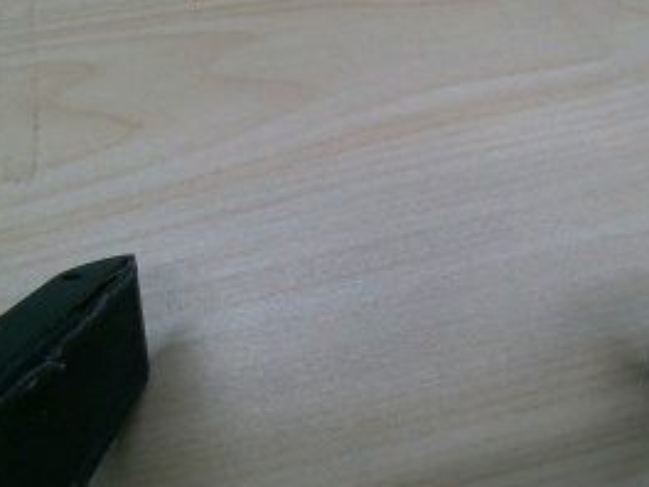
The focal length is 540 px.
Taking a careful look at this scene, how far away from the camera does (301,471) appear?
110 mm

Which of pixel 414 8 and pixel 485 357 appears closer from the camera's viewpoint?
pixel 485 357

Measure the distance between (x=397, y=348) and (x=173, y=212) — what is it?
0.218 feet

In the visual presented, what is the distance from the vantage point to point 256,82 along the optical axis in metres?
0.158

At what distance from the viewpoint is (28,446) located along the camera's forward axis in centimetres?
6.4

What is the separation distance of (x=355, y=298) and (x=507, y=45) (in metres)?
0.094

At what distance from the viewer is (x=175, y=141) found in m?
0.149

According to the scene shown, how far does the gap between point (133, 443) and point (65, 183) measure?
7.2cm

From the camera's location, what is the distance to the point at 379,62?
159mm

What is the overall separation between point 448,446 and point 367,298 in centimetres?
3.7

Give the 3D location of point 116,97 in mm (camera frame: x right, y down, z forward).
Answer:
(-60, -42, 158)

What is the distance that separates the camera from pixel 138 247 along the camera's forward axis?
13.6cm

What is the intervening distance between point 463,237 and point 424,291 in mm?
18

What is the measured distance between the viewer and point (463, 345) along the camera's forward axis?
11.9 centimetres

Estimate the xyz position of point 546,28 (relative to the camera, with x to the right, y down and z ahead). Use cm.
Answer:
(6.9, -6.7, 16.2)

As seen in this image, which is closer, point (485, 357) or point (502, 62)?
point (485, 357)

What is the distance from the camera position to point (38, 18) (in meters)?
0.175

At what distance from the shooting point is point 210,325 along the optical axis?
0.125 m

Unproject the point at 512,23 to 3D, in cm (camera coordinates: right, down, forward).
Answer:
(5.9, -6.9, 16.4)

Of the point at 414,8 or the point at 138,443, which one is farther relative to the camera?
the point at 414,8

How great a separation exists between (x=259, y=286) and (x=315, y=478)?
0.045 meters
